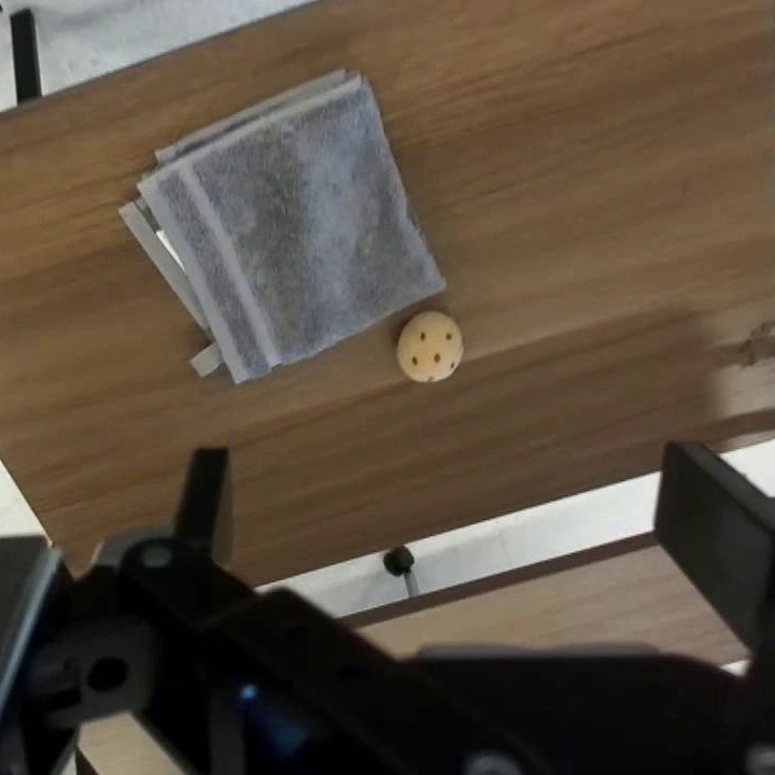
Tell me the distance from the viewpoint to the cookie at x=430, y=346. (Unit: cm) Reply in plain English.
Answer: The cookie at x=430, y=346 has a depth from the camera of 57.9 centimetres.
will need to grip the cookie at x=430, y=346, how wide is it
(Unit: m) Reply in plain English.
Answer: The physical width of the cookie at x=430, y=346 comes out to 0.050 metres.
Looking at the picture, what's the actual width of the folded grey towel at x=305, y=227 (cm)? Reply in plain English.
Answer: To fit around the folded grey towel at x=305, y=227, the fingers should spread 16.4 centimetres.
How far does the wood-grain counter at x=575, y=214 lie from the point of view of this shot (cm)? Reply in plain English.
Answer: In camera coordinates, the wood-grain counter at x=575, y=214 has a depth of 56.7 centimetres.
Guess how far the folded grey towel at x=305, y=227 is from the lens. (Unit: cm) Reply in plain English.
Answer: From where the picture was taken, the folded grey towel at x=305, y=227 is about 54.7 centimetres away.
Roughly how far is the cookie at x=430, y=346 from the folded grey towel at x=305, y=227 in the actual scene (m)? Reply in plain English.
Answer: Going straight from the cookie at x=430, y=346 to the folded grey towel at x=305, y=227 covers 0.126 metres.
